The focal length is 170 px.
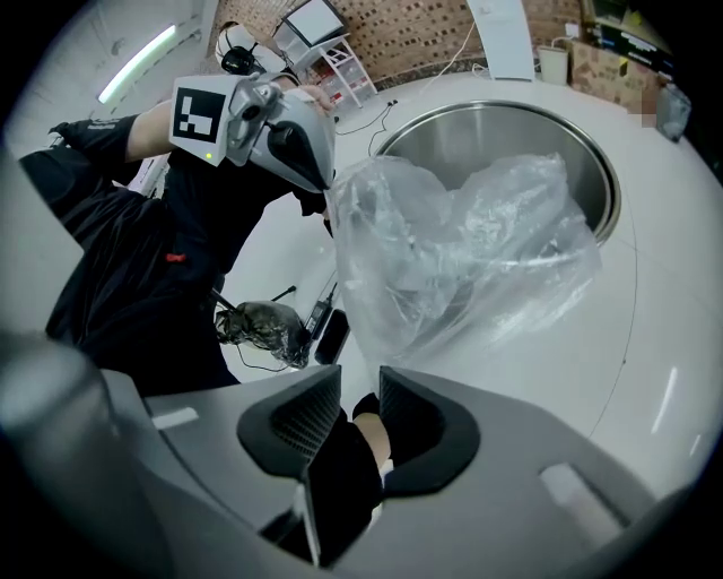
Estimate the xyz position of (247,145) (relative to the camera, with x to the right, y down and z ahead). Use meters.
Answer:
(-0.129, -0.157, 0.141)

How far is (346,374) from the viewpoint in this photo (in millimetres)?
422

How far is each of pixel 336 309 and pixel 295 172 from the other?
0.397 metres

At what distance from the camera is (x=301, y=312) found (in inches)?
23.70

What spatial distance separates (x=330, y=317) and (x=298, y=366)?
0.191 meters

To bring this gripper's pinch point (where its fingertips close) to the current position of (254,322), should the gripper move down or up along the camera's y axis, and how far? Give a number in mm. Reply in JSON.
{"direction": "down", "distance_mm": 56}

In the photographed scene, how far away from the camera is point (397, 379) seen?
0.089 meters

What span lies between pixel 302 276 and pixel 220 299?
33.6 centimetres

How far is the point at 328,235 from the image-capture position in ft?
2.197

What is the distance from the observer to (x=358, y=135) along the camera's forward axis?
94.1cm

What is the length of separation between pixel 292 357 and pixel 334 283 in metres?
0.277

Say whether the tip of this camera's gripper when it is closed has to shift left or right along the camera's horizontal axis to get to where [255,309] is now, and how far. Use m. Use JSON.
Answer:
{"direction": "left", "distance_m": 0.286}

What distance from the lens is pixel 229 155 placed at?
145mm

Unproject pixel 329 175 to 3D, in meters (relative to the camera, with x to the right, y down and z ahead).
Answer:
(-0.038, -0.127, 0.180)

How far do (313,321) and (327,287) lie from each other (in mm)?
125

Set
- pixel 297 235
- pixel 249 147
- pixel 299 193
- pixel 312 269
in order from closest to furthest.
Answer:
1. pixel 249 147
2. pixel 299 193
3. pixel 312 269
4. pixel 297 235

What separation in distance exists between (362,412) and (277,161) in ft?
1.341

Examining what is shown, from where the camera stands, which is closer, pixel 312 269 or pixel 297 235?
pixel 312 269

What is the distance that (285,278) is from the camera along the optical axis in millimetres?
728

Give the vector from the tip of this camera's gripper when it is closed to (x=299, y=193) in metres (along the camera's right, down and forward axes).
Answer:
(-0.154, -0.287, 0.297)

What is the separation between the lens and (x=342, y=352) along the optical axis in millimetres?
454

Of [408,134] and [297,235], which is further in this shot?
[297,235]

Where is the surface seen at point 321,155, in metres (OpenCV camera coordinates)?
(-0.044, -0.141, 0.160)

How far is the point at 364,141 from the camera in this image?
0.855m

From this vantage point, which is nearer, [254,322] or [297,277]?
[254,322]

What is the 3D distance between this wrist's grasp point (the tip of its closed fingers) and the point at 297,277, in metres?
0.636

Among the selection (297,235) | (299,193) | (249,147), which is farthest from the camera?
(297,235)
